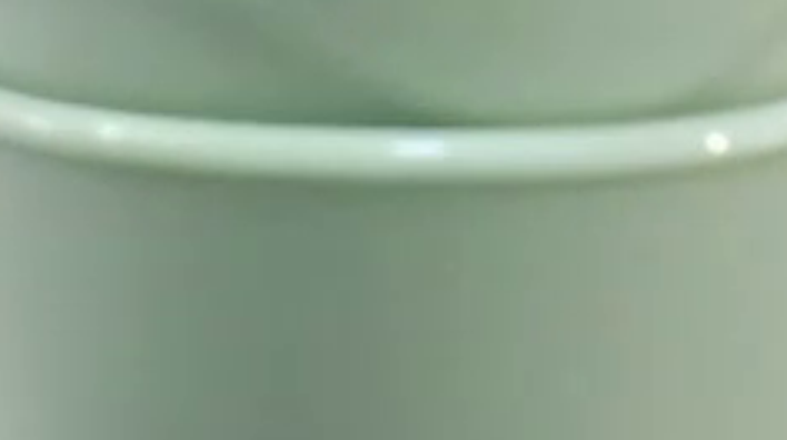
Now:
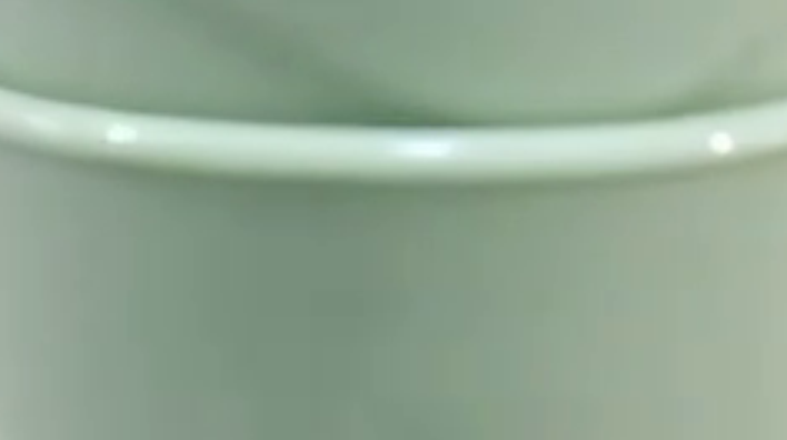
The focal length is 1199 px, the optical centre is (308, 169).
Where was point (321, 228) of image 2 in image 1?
moved
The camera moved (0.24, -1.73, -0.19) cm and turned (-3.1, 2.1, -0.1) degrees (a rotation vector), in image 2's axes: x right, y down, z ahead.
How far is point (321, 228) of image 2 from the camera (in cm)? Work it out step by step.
In image 1: it moved, so can't triangulate
Depth by eye ≈ 6.4 cm
